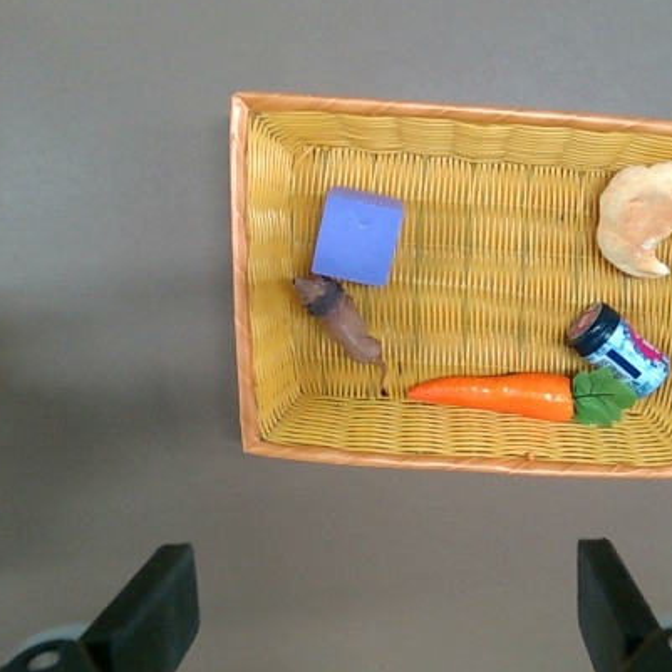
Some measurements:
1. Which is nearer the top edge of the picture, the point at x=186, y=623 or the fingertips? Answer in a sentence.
The fingertips are nearer the top of the picture than the point at x=186, y=623.
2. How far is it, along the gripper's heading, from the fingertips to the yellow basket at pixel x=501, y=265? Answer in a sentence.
Along the gripper's pointing direction, the yellow basket lies ahead of the fingertips by 40.5 centimetres.
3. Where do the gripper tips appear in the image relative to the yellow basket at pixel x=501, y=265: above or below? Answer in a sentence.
The gripper tips appear below the yellow basket at pixel x=501, y=265 in the image.
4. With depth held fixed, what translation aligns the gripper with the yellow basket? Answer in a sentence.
You point straight at the yellow basket after moving 7.4 centimetres right and 5.5 centimetres up.
